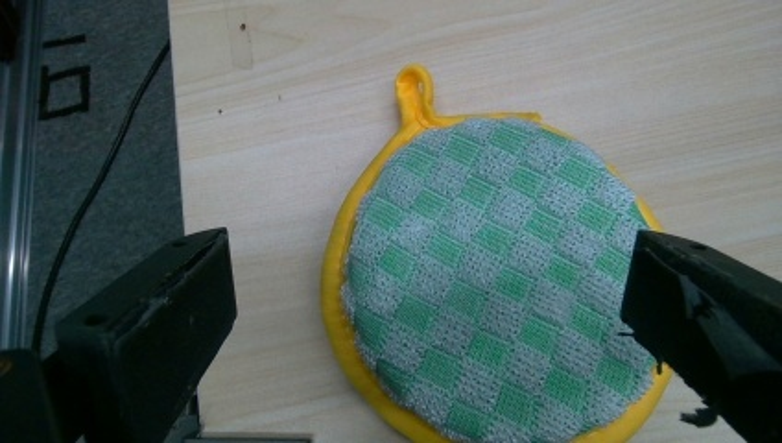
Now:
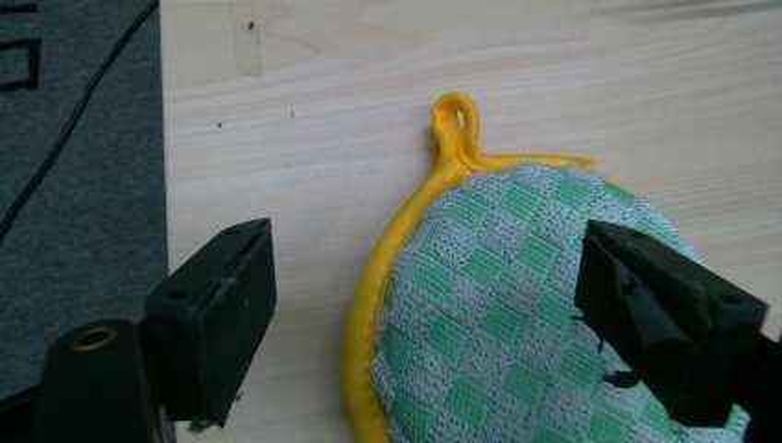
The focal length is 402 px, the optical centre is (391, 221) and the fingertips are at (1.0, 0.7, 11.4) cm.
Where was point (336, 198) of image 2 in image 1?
[317, 164]
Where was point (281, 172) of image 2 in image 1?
[271, 146]
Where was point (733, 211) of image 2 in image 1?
[686, 152]
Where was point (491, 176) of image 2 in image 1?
[436, 130]
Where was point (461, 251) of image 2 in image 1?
[409, 191]
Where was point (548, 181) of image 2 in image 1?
[487, 131]
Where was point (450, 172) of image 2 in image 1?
[410, 133]
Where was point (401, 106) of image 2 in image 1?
[372, 82]
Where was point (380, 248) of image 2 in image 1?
[348, 198]
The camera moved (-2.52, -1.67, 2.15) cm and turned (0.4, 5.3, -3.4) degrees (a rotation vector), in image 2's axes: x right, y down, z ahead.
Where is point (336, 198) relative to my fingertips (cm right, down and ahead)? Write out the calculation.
Match in image 1: (317, 164)
Lens distortion: small
Corrected for the turn = (317, 164) rotated by (-0.4, -5.3, 3.4) degrees = (281, 160)
Shift in x = 281 - 336 = -55 px
Pixels from centre = 281 - 391 = -110 px
Depth = (focal length * move right - pixels from centre * move ahead) / shift = (402 * (-2.52) - (-110) * 2.15) / (-55) = (-1013.04 - (-236.5)) / (-55) = -776.54 / (-55) = 14.1 cm
Right of the camera = (x - centre x) * depth / focal length = (336 - 391) * 14.1 / 402 = -1.9 cm
Down from the camera = (y - centre y) * depth / focal length = (198 - 221) * 14.1 / 402 = -0.8 cm
Offset = (right, down, depth) - fingertips = (-1.9, -0.8, 14.1) - (1.0, 0.7, 11.4) = (-2.9, -1.5, 2.7) cm
Would closing now pinch that exact spot? no
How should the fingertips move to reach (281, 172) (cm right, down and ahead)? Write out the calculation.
Match in image 1: (271, 146)
Lens distortion: small
Corrected for the turn = (271, 146) rotated by (-0.4, -5.3, 3.4) degrees = (234, 138)
Shift in x = 234 - 281 = -47 px
Pixels from centre = 234 - 391 = -157 px
Depth = (focal length * move right - pixels from centre * move ahead) / shift = (402 * (-2.52) - (-157) * 2.15) / (-47) = (-1013.04 - (-337.55)) / (-47) = -675.49 / (-47) = 14.4 cm
Right of the camera = (x - centre x) * depth / focal length = (281 - 391) * 14.4 / 402 = -3.9 cm
Down from the camera = (y - centre y) * depth / focal length = (172 - 221) * 14.4 / 402 = -1.8 cm
Offset = (right, down, depth) - fingertips = (-3.9, -1.8, 14.4) - (1.0, 0.7, 11.4) = (-4.9, -2.5, 3.0) cm
Would closing now pinch that exact spot? no
